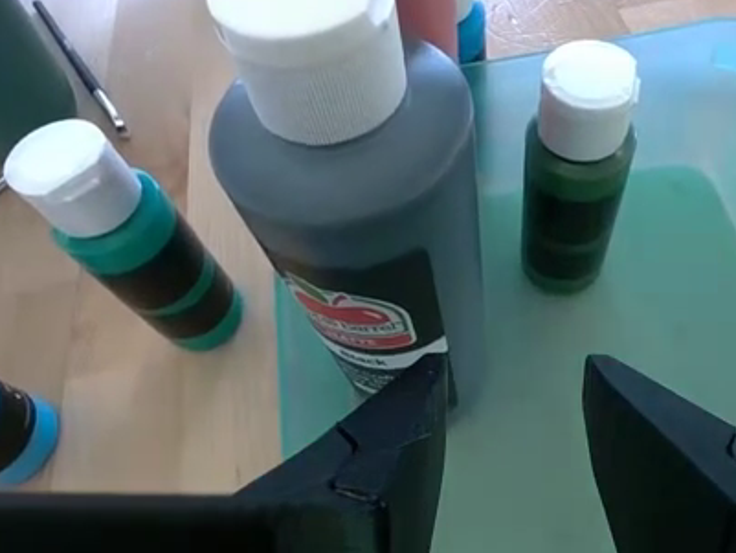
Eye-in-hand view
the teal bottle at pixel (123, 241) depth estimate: 18.9 centimetres
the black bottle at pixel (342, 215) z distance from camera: 10.2 centimetres
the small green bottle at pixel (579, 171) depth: 17.0 centimetres
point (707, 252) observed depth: 22.7 centimetres
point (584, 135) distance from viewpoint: 15.8 centimetres
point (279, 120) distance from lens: 9.5 centimetres
